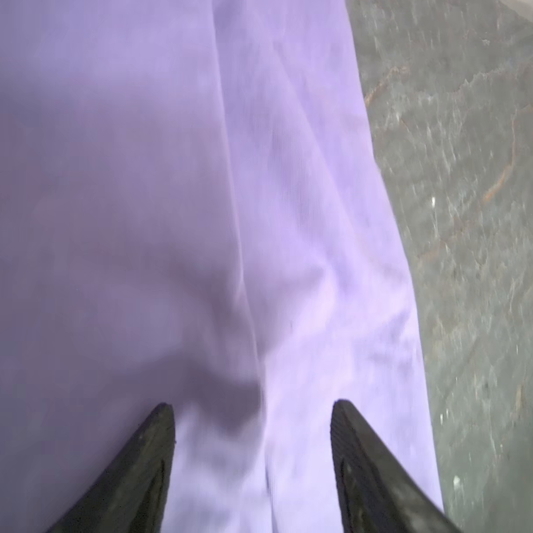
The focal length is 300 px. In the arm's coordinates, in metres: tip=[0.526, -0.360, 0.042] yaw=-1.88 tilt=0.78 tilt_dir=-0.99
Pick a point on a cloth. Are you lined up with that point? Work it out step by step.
Cloth: at (113, 236)
Going straight down, the gripper lands at: (225, 409)
Offset right in the picture ≈ -0.041 m
Offset up in the picture ≈ 0.056 m
Picture right, in the arm's axes = (cos(yaw), sin(yaw)) = (cos(-1.88), sin(-1.88)) = (-0.304, -0.953)
Picture up, in the arm's axes = (-sin(yaw), cos(yaw)) = (0.953, -0.304)
Move = offset right × picture right + offset up × picture up = -0.041 × (-0.304, -0.953) + 0.056 × (0.953, -0.304) = (0.066, 0.022) m
Target = tip + move = (0.526, -0.360) + (0.066, 0.022) = (0.592, -0.338) m
Distance to move = √(0.066² + 0.022²) = 0.070 m
Lined up (within 0.02 m)? 0.070 ≥ 0.02, so no
